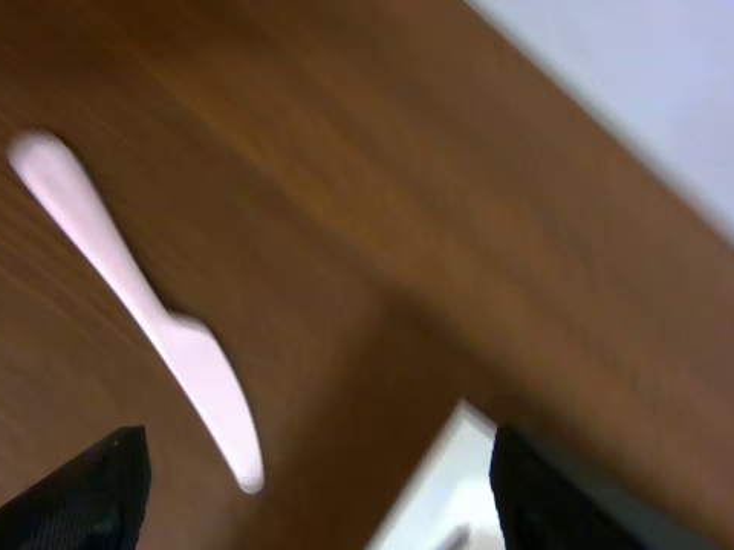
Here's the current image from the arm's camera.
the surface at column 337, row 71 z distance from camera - 24.6 cm.
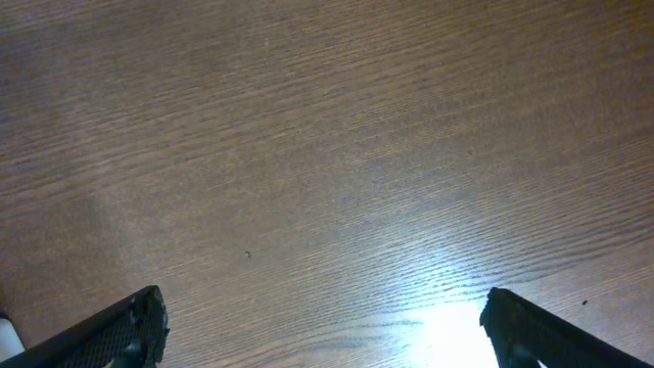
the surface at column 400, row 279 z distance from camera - 25.1 cm.
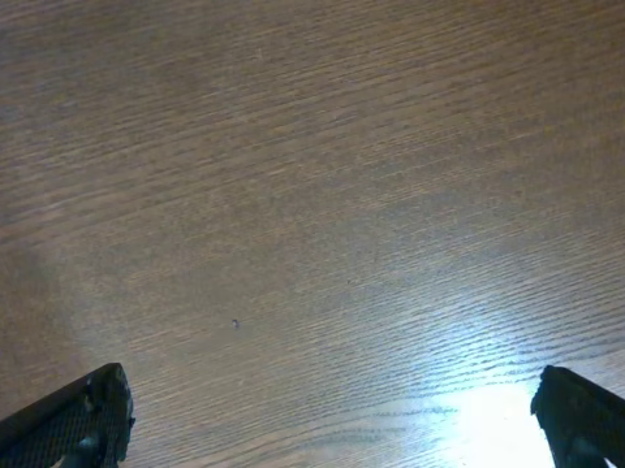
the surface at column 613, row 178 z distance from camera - 24.3 cm.
